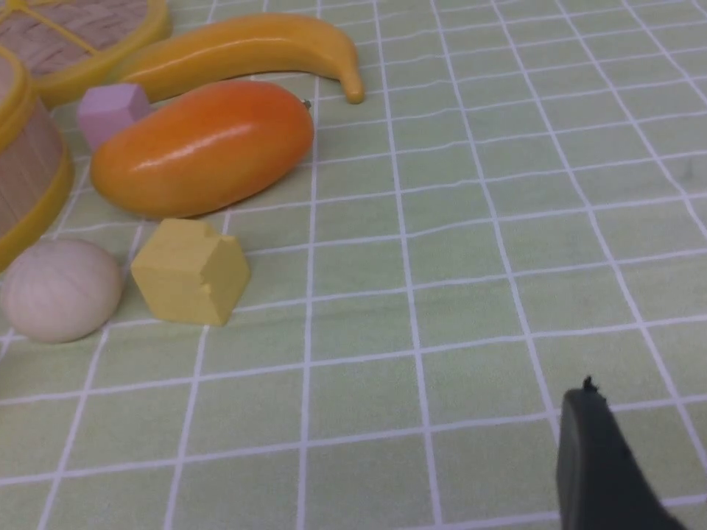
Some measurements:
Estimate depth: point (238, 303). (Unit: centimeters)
31.5 centimeters or so.
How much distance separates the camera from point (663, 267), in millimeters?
I'd say 291 millimeters.
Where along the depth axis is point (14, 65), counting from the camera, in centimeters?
Close to 39.8 centimeters.
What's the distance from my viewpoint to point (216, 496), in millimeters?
243 millimeters from the camera.
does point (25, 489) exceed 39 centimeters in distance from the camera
No
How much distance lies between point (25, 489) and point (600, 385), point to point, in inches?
The distance is about 8.7 inches.
